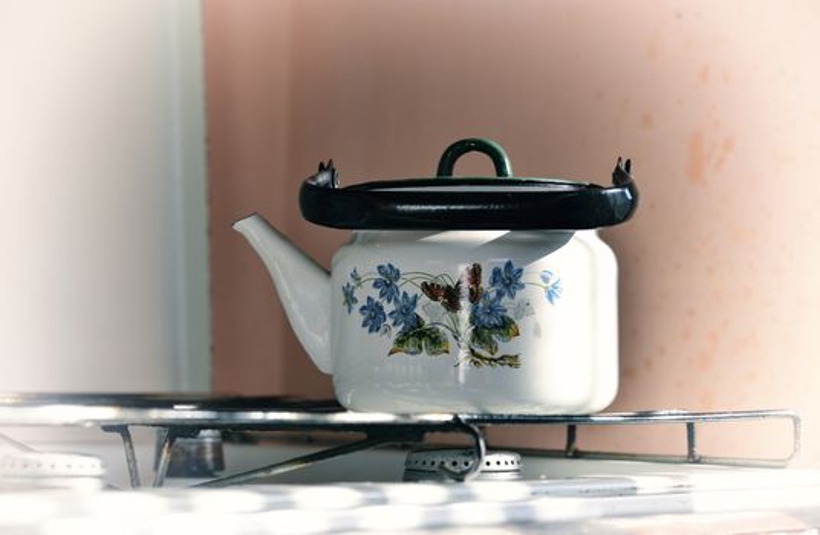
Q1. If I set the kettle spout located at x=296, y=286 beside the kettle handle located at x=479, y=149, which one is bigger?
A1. the kettle spout

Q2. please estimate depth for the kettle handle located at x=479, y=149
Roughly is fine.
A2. 5 feet

